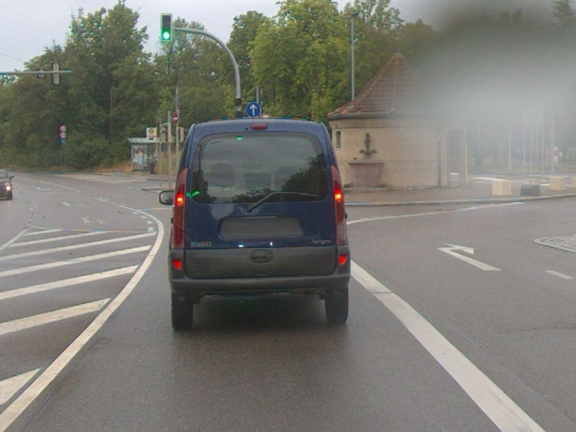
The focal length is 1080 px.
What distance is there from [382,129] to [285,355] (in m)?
30.2

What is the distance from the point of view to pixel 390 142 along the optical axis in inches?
1511

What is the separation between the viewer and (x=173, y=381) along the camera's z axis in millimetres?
7658

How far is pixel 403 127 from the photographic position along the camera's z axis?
3829 cm

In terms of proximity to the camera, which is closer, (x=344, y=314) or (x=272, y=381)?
(x=272, y=381)

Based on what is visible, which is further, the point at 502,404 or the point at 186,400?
the point at 186,400

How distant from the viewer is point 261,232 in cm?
904

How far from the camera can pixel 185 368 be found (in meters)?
8.38

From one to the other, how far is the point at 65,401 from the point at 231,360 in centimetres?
186

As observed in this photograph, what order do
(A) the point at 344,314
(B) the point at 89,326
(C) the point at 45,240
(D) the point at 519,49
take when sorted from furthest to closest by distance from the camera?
(D) the point at 519,49
(C) the point at 45,240
(B) the point at 89,326
(A) the point at 344,314

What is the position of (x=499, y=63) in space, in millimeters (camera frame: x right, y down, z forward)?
(13259, -9089, 66561)

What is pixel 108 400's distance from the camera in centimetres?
713

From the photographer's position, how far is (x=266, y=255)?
9.04 m

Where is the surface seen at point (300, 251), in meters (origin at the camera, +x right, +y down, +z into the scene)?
(0.11, 0.28, 9.07)

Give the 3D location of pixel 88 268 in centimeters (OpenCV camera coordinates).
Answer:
(-297, 74, 1659)

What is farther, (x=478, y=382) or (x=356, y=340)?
(x=356, y=340)

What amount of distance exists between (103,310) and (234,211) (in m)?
3.04

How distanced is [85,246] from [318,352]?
43.6 feet

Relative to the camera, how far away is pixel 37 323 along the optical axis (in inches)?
424

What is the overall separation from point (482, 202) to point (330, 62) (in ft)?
127

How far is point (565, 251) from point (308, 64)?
53374mm

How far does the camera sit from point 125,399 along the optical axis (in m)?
7.18

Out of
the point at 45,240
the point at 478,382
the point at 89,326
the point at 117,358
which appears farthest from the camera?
the point at 45,240
